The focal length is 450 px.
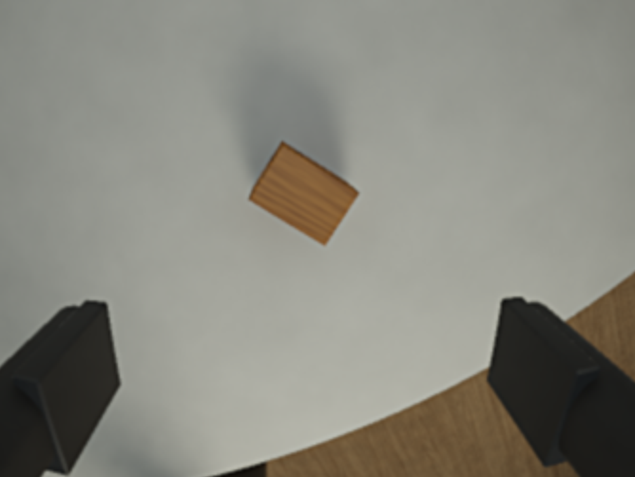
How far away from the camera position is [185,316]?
34.8 centimetres

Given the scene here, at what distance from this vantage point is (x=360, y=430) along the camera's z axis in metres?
1.460

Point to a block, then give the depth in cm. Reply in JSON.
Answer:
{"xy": [303, 194], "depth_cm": 27.7}

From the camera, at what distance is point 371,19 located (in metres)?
0.302

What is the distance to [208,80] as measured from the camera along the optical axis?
0.303 metres

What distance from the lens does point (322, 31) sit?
0.301 meters

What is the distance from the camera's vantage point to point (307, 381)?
0.371m

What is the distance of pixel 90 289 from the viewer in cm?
33.6
